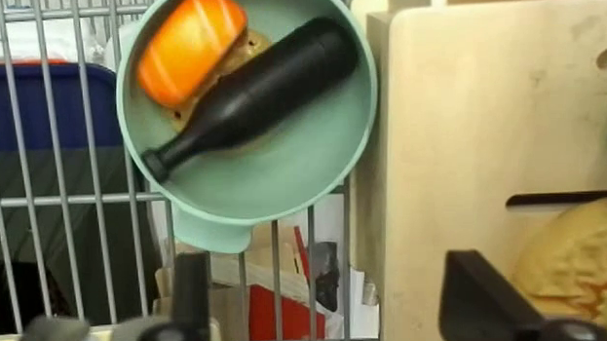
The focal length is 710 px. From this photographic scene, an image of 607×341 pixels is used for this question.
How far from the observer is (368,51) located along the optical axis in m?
0.31

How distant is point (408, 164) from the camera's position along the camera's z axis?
0.28m

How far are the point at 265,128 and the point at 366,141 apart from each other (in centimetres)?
4.8

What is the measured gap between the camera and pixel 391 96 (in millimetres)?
274

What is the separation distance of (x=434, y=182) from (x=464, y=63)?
0.04 m

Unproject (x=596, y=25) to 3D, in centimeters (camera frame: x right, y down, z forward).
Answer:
(10.1, -5.0, 27.0)

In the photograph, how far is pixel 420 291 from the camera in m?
0.30

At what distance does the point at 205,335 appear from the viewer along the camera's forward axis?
4.78 inches

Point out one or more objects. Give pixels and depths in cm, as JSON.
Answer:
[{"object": "bottle", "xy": [257, 95], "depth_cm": 32.9}, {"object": "bowl", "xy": [304, 174], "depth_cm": 36.0}]

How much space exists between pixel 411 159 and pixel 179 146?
108 mm

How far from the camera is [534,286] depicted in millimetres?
277

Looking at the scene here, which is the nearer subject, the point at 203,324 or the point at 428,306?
the point at 203,324

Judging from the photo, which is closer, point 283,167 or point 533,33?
point 533,33

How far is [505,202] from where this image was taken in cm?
28.7

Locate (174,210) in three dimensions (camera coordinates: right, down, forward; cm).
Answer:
(-6.3, 2.0, 34.5)

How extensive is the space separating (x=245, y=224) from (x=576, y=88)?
15.0 cm

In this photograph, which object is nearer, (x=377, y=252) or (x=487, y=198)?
(x=487, y=198)

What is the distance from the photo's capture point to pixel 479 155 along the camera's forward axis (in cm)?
28.1
